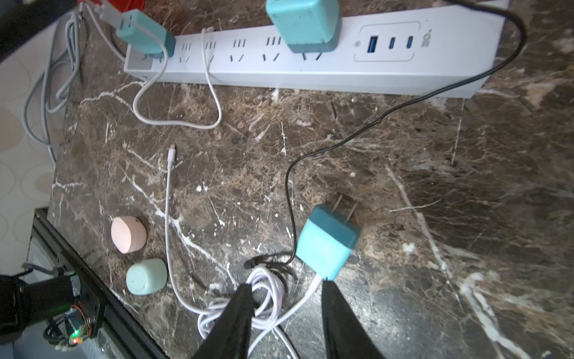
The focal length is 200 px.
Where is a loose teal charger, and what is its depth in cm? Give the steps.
Pixel: (327, 241)
Edge pixels: (303, 228), (349, 256)
Apparent span = sqrt((349 - 303)^2 + (256 - 228)^2) = 54 px
Physical span: about 4.0 cm
Distance from the camera = focal length * physical span / apparent span = 200 * 4.0 / 54 = 14.8 cm
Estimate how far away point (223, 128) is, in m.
0.250
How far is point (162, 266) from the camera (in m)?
0.278
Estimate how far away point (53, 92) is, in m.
0.500
